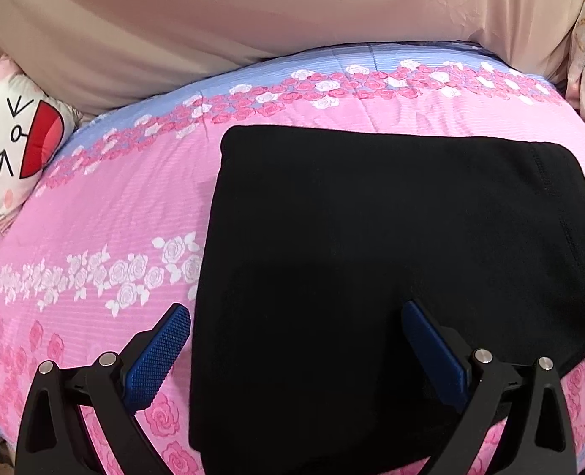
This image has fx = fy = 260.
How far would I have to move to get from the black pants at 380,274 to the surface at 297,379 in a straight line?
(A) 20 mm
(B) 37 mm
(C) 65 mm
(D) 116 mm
(C)
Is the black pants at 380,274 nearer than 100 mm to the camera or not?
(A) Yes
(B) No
(B)
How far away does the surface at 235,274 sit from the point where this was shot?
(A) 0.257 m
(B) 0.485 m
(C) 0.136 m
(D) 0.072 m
(C)
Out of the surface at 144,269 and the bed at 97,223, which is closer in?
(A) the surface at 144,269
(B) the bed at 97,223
(A)
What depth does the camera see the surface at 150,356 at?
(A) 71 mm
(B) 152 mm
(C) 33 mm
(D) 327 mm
(A)
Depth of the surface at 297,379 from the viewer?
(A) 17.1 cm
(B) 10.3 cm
(B)
